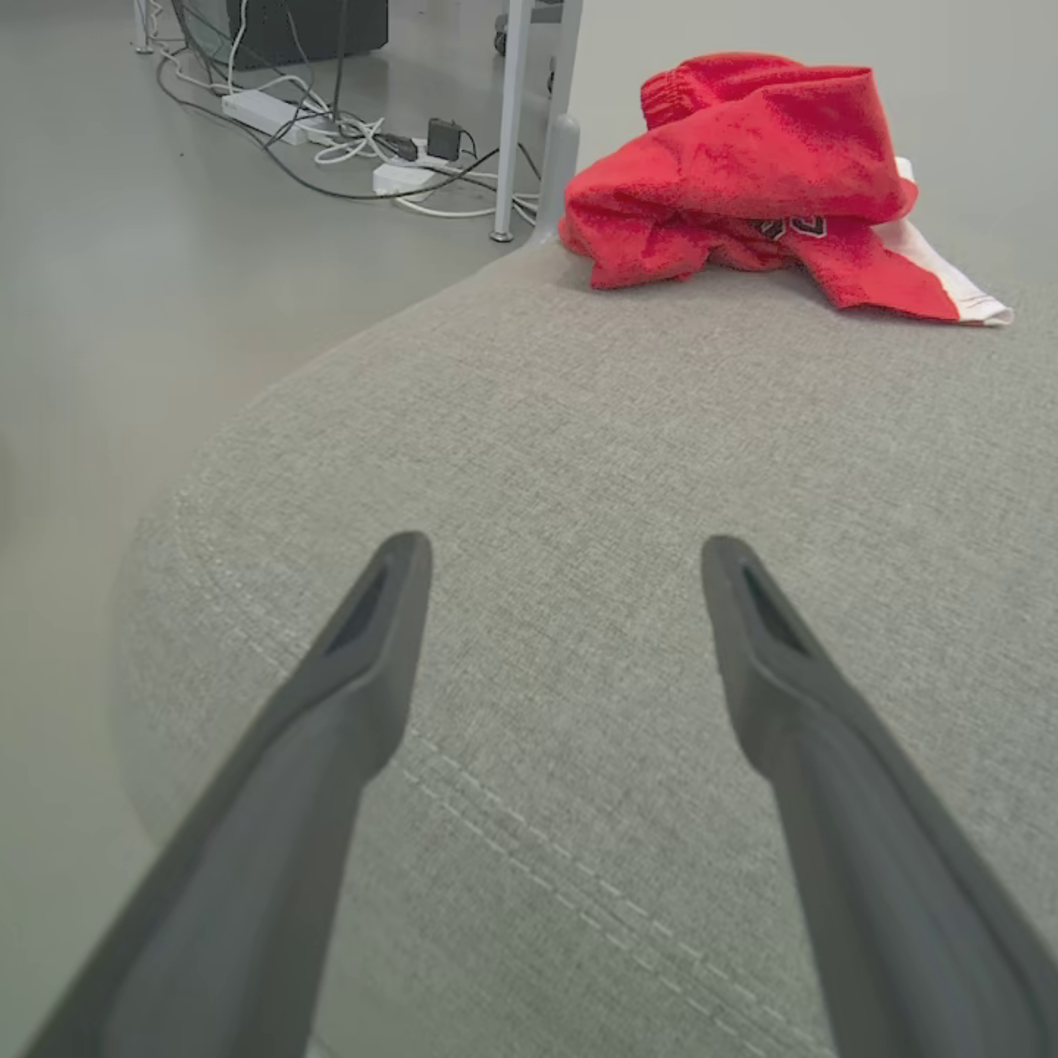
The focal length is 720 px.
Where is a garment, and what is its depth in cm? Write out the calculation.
Pixel: (758, 185)
Endpoints: (785, 267), (804, 66)
Apparent size = sqrt((804 - 785)**2 + (267 - 66)**2) = 202 px
True size ~ 8.4 cm
Distance from the camera = focal length * true size / apparent size = 720 * 8.4 / 202 = 29.9 cm
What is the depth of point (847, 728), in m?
0.074
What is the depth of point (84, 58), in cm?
156.3
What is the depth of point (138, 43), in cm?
160.9
